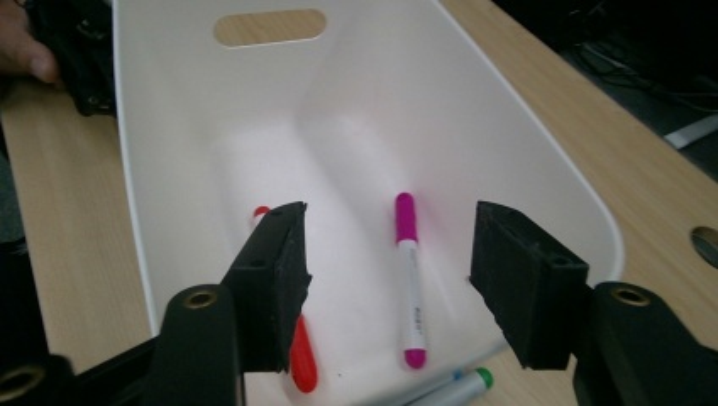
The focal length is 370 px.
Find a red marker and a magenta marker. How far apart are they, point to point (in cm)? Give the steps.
Red marker: at (302, 366), depth ≈ 23.4 cm
Magenta marker: at (415, 340), depth ≈ 24.5 cm
Difference across the image ≈ 7.5 cm
Depth difference = 24.5 - 23.4 = 1.1 cm
Total distance = sqrt(difference across the image^2 + depth difference^2) = sqrt(7.5^2 + 1.1^2) = 7.6 cm
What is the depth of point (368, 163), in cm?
33.5
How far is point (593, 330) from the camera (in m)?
0.07
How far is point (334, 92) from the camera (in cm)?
33.1
